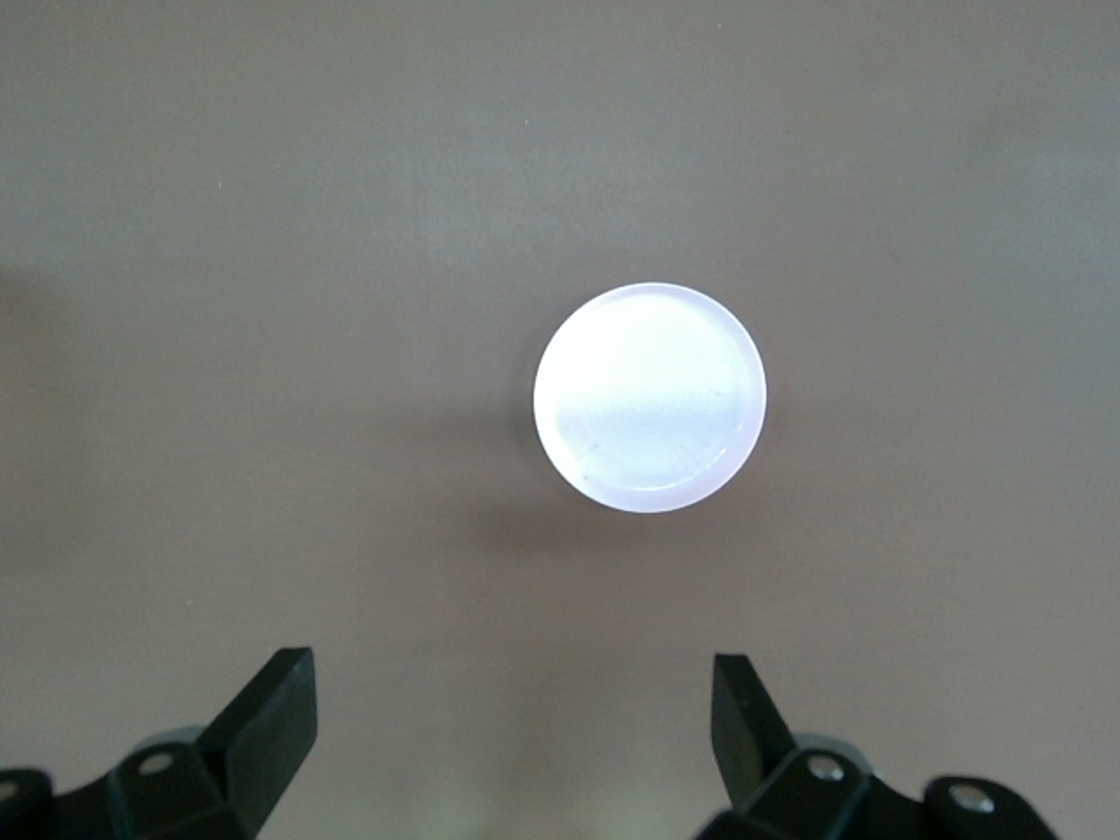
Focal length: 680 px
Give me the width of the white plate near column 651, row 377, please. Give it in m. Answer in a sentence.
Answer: The white plate near column 651, row 377 is approximately 0.184 m in width.
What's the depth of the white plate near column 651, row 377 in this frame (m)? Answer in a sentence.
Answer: Seen from the camera, the white plate near column 651, row 377 lies at a depth of 0.551 m.
